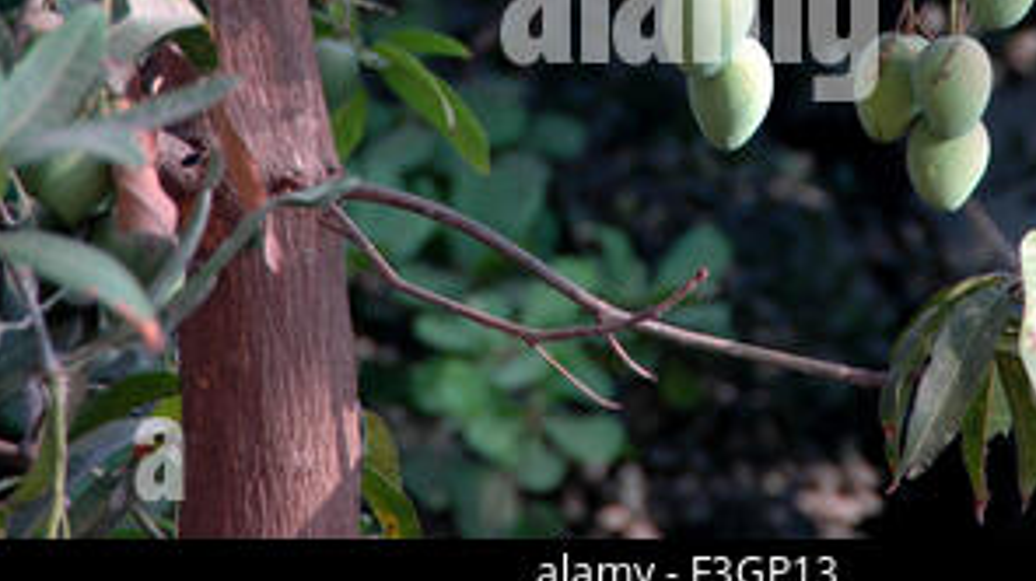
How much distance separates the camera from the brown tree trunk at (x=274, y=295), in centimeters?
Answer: approx. 225 centimeters
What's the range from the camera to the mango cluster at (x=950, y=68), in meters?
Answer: approx. 2.37 meters
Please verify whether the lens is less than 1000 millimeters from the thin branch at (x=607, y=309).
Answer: no
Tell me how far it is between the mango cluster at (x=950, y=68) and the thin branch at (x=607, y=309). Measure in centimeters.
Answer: approx. 32 centimeters
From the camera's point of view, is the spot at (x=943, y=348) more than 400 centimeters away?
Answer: no
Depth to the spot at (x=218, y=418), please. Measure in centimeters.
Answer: approx. 225 centimeters
